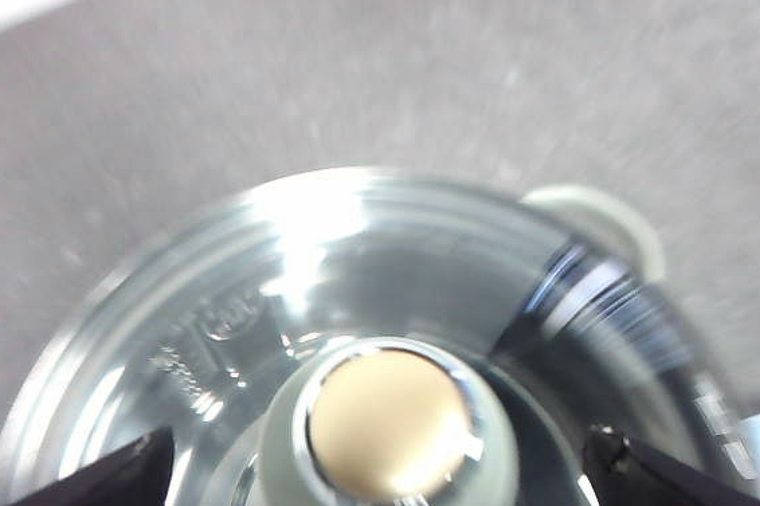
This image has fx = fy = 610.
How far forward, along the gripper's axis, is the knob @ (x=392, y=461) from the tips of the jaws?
1.0 cm

